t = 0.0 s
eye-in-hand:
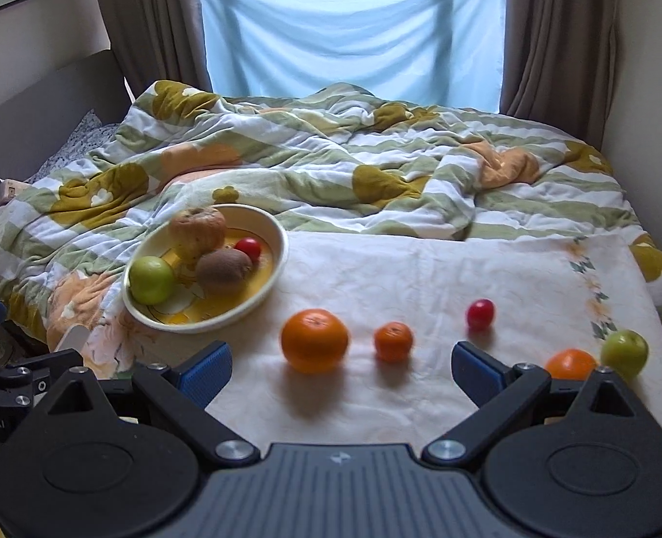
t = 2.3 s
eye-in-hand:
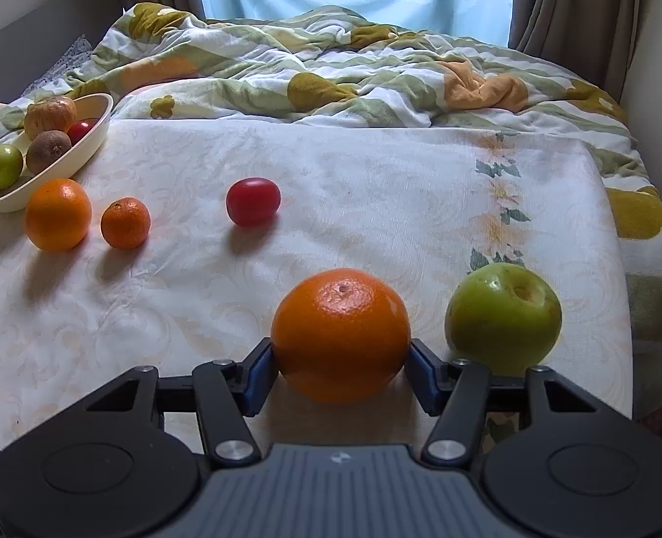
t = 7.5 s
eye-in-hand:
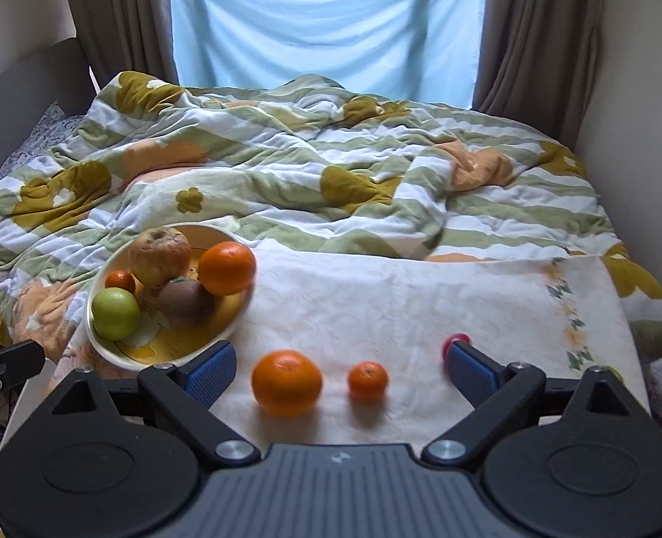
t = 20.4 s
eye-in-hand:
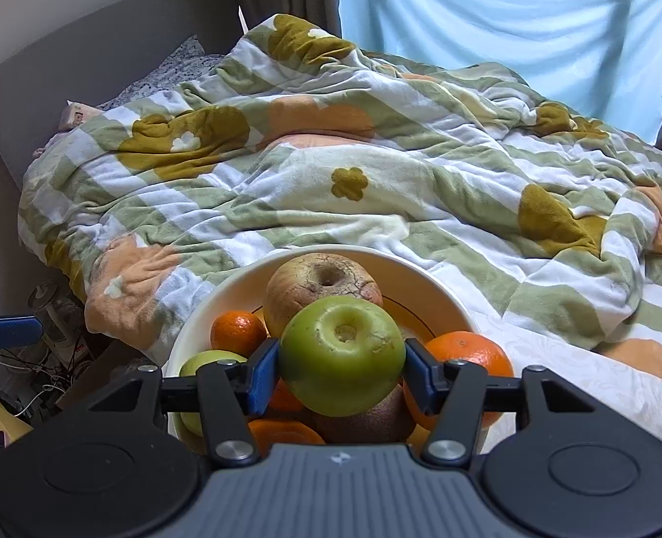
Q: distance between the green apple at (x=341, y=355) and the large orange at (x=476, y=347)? That's roughly 81 millimeters.
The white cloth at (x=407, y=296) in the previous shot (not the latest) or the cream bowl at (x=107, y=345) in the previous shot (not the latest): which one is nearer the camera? The cream bowl is closer.
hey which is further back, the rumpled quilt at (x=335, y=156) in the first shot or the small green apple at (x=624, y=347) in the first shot The rumpled quilt, by depth.
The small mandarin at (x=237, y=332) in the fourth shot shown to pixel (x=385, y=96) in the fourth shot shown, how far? My estimate is 633 millimeters.
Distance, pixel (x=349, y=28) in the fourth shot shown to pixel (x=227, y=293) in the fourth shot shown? Looks like 1391 millimeters.
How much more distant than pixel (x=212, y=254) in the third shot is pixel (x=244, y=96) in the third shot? Roughly 893 millimeters farther from the camera.
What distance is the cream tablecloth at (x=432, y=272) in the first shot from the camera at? 381 millimeters.
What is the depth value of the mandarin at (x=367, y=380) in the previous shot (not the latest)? It's 286 millimeters away.
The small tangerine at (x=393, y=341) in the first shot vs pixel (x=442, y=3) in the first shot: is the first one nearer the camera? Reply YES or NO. YES
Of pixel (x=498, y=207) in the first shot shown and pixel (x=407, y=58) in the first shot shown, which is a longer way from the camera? Probably pixel (x=407, y=58) in the first shot shown.
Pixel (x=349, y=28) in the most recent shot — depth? I'd estimate 1219 millimeters.
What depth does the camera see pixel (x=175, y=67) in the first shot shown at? 1270 millimeters.
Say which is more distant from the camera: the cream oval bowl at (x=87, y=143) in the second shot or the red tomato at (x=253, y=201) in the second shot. It would be the cream oval bowl.
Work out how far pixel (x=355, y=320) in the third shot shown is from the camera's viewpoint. Close to 356 millimeters.
